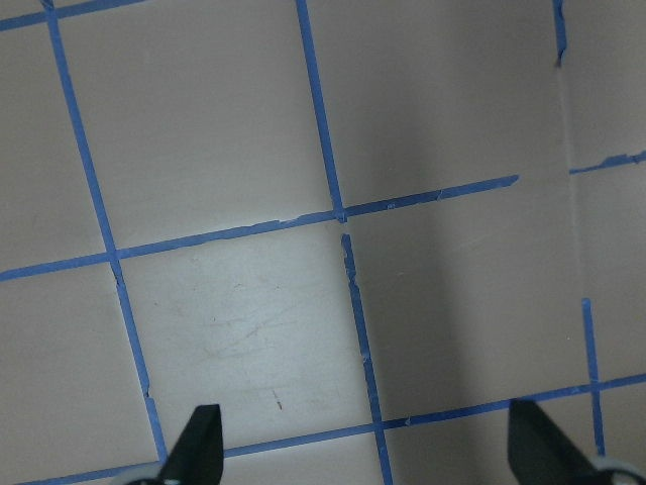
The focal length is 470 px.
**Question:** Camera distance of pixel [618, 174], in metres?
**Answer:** Roughly 0.481 m.

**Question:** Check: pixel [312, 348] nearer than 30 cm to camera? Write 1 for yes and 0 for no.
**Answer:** 0

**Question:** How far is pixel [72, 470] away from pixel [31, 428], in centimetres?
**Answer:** Roughly 6.5 cm.

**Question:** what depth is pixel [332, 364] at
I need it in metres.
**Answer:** Roughly 0.508 m.

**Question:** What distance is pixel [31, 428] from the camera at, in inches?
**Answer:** Roughly 20.3 in.

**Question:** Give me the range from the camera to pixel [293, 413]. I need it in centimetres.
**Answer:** Roughly 51.6 cm.

